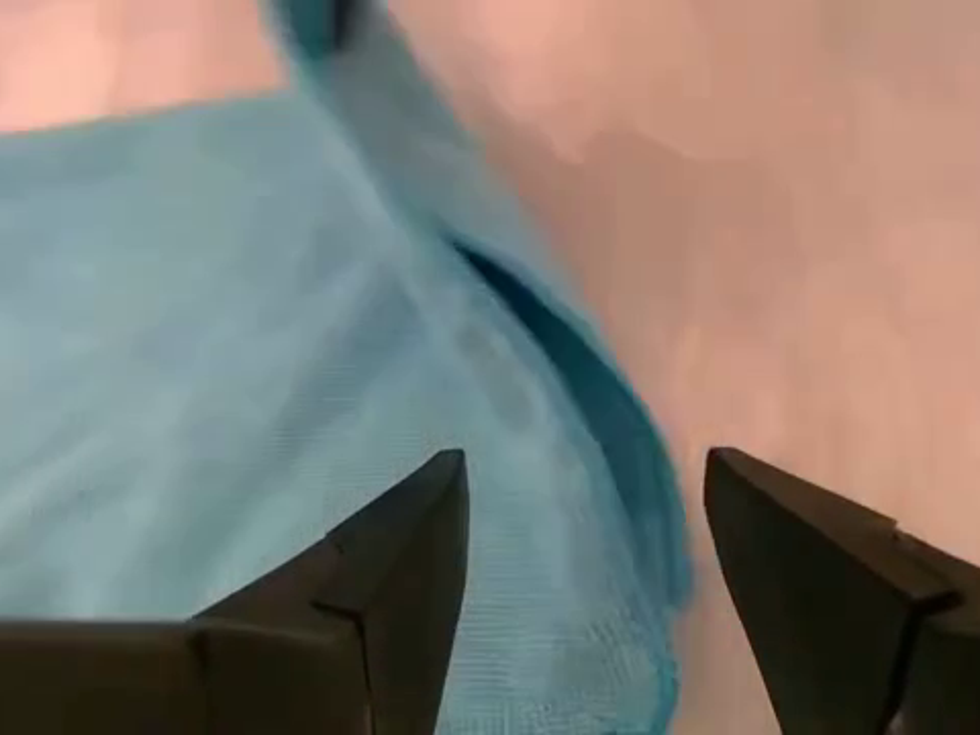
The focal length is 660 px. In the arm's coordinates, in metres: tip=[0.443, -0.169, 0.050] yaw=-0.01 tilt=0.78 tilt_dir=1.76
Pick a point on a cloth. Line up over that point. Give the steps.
Cloth: pixel (221, 303)
Going straight down, the gripper lands at: (611, 541)
Gap right in the image ≈ -0.121 m
Gap up in the image ≈ 0.080 m
Image right, in the arm's axes = (cos(yaw), sin(yaw)) = (cos(-0.01), sin(-0.01)) = (1.000, -0.010)
Image up, in the arm's axes = (-sin(yaw), cos(yaw)) = (0.010, 1.000)
Move = gap right × image right + gap up × image up = -0.121 × (1.000, -0.010) + 0.080 × (0.010, 1.000) = (-0.120, 0.081) m
New position = tip + move = (0.443, -0.169) + (-0.120, 0.081) = (0.323, -0.088) m
Distance to move = √((-0.120)² + 0.081²) = 0.145 m
Lined up before the move (within 0.02 m)? 0.145 ≥ 0.02, so no
